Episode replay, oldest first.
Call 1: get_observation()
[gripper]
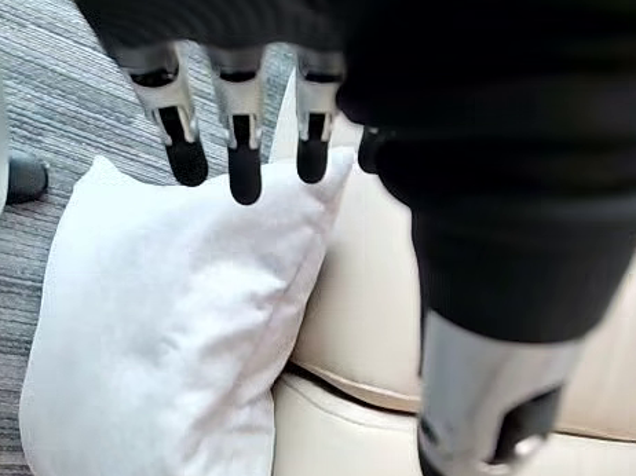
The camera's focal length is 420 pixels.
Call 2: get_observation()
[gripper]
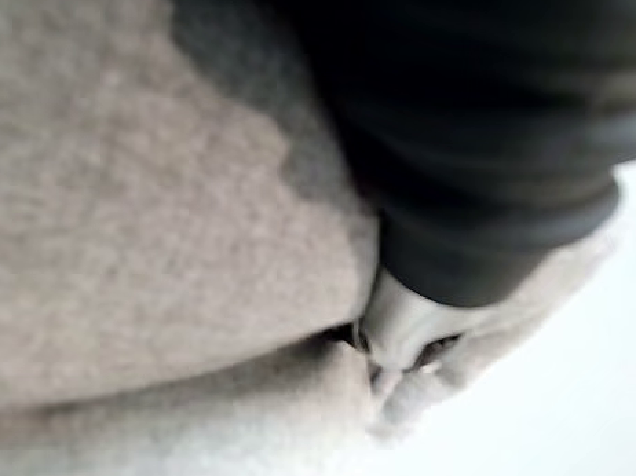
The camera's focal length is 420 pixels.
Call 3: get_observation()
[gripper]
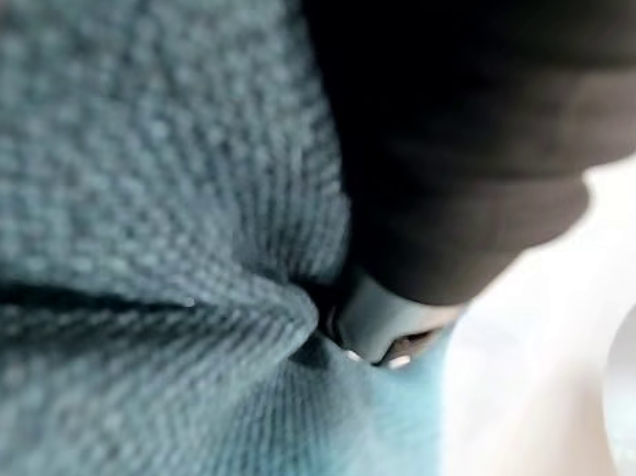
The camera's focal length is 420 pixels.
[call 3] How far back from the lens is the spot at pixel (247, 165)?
6.4 cm.
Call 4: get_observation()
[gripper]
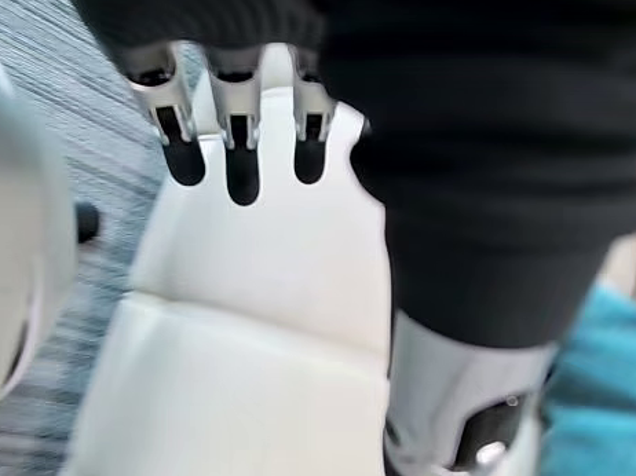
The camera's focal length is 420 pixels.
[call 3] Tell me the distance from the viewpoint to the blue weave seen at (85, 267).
5.5 cm.
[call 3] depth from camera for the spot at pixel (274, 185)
6.8 cm.
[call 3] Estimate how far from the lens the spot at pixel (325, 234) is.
7.5 cm.
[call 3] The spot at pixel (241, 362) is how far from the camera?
7.3 cm.
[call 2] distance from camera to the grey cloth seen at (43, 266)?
5.6 cm.
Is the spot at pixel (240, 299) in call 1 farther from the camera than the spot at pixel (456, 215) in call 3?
Yep.
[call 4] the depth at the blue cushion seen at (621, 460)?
32.7 cm.
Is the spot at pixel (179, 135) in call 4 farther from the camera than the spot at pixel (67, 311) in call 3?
Yep.
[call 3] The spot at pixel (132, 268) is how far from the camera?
5.9 cm.
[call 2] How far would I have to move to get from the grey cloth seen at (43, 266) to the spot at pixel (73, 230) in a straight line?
0.7 cm.
